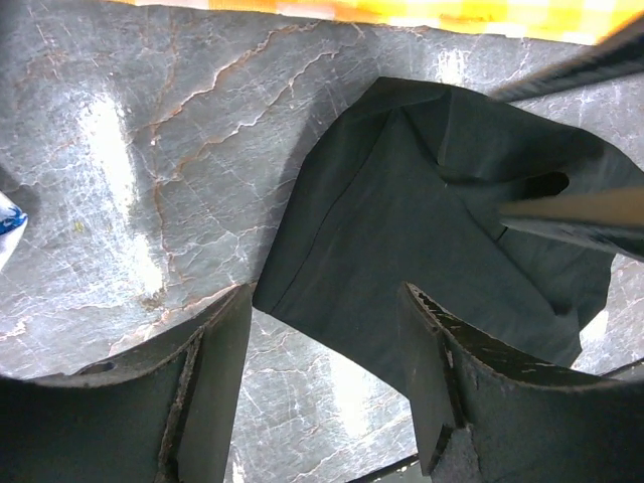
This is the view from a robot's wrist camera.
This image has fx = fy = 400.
Distance from the fingertips to the black fabric at (398, 191): 8.3cm.
